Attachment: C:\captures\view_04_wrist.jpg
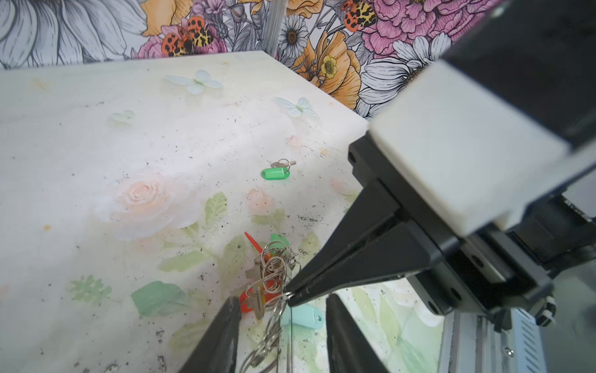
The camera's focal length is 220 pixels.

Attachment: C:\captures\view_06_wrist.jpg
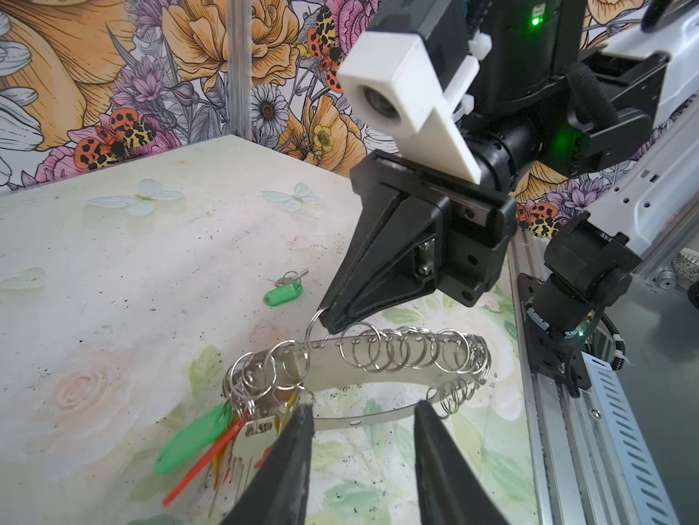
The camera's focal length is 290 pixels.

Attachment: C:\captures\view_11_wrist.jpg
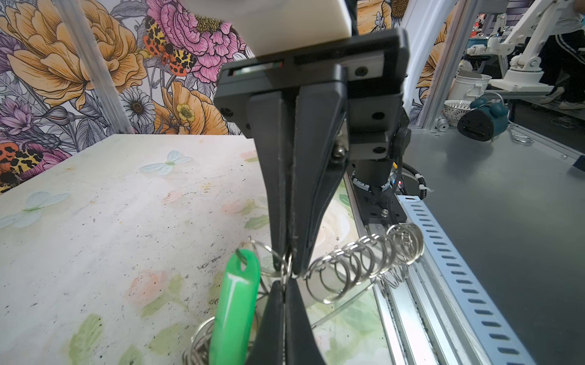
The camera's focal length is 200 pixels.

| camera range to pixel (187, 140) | 61cm. |
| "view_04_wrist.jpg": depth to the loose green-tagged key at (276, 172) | 37cm. |
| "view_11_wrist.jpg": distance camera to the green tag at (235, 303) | 8cm. |
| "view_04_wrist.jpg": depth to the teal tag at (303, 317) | 24cm. |
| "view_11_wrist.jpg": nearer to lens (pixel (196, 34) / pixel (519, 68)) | Pixel (196, 34). |
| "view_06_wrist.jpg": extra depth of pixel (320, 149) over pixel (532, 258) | 21cm. |
